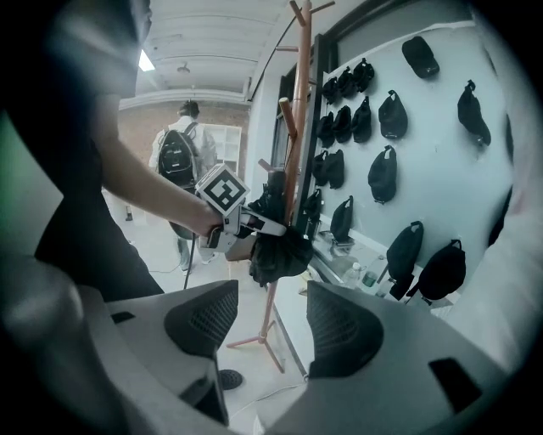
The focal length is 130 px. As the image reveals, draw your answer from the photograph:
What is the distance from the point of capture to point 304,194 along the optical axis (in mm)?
1055

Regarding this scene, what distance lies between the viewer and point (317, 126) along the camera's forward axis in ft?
2.706

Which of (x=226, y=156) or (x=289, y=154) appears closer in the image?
(x=289, y=154)

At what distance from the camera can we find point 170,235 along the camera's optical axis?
178.0 cm

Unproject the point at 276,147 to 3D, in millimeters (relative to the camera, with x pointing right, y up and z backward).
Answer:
(58, 1026, -1734)

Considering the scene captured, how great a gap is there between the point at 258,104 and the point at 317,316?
2.434 m

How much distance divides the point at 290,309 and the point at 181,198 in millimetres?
915

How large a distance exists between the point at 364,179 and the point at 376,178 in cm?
13.1

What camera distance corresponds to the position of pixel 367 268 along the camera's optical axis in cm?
70.2

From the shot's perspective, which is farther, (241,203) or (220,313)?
(241,203)

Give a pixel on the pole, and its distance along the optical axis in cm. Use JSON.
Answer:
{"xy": [297, 127], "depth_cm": 24.8}

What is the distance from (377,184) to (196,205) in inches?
27.69

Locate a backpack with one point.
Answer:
(180, 153)

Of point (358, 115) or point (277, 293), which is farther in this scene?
point (277, 293)

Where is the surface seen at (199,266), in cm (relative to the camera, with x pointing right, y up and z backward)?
(-84.1, -56.6, -132.4)

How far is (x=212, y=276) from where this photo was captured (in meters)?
1.222

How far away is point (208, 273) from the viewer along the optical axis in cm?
124.5

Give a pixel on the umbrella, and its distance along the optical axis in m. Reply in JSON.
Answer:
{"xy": [277, 251], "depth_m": 0.289}

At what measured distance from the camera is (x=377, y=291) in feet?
2.024

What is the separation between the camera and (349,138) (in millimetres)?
675
